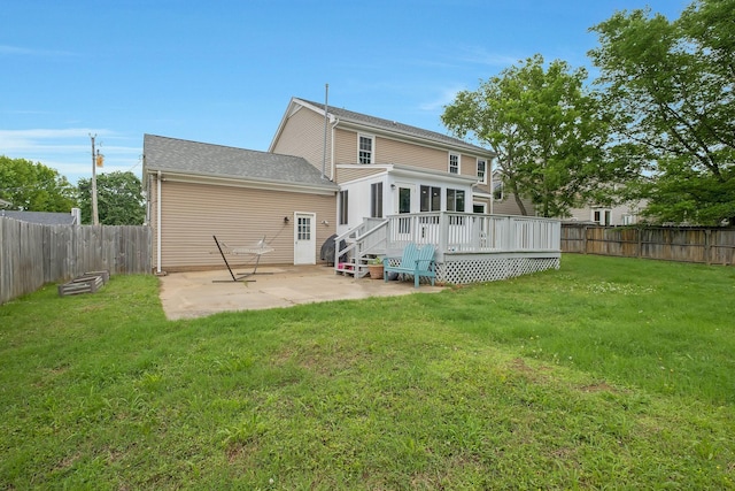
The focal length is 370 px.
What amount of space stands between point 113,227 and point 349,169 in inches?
310

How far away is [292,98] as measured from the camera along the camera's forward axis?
17484mm

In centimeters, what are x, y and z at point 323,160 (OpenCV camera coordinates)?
(-179, -344, 1504)

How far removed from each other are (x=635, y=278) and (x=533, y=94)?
14.8m

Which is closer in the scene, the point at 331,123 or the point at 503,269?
the point at 503,269

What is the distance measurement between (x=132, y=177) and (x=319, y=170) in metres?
36.7

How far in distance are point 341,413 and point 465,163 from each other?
1840cm

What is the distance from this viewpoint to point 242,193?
12430 millimetres

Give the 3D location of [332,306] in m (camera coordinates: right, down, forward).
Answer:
(-0.56, 0.97, 5.89)

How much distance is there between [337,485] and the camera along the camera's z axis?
1.93m

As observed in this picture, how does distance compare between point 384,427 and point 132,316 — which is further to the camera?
point 132,316

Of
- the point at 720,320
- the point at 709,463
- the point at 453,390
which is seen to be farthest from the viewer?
the point at 720,320

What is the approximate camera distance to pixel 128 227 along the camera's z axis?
10562 mm

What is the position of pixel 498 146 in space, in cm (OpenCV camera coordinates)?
(860, -646, 2431)

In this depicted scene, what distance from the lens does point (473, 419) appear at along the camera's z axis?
251 cm

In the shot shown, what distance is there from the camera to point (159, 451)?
2.20m

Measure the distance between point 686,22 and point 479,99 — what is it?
1348cm

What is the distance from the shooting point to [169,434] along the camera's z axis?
7.75ft

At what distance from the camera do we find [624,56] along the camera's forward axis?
17.6 metres

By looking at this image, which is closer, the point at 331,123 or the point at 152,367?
the point at 152,367

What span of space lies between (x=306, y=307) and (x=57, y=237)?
7262mm

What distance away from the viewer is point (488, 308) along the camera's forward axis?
5.89 m

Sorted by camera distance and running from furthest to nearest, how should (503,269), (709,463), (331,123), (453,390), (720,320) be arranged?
(331,123) → (503,269) → (720,320) → (453,390) → (709,463)
